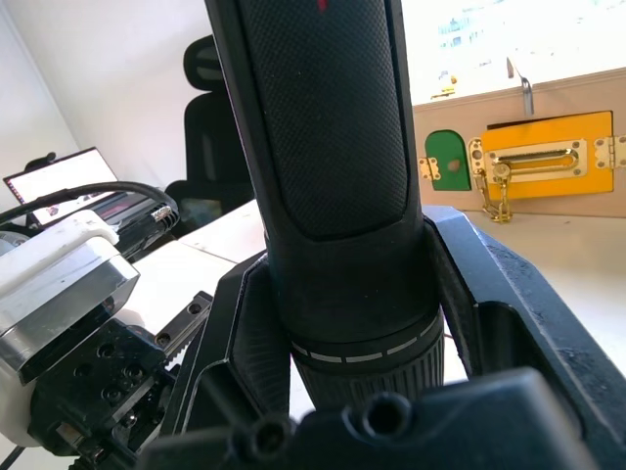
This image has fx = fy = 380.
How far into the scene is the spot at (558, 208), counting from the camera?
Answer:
About 0.363 m from the camera.
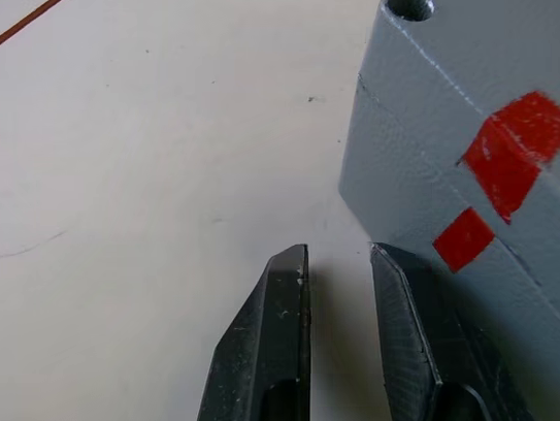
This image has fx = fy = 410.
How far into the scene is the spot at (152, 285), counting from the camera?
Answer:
About 0.100 m from the camera.
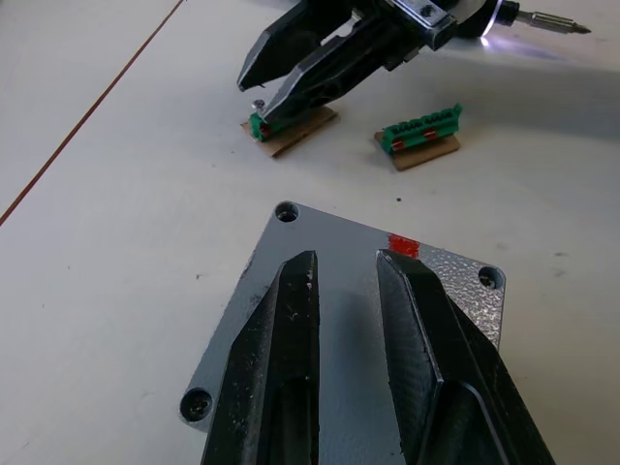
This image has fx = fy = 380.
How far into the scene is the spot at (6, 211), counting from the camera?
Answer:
About 0.184 m from the camera.
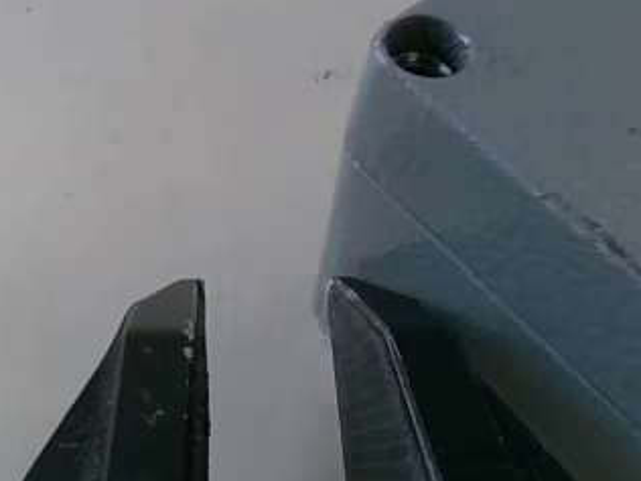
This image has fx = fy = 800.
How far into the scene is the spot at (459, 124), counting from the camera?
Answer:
About 0.073 m from the camera.
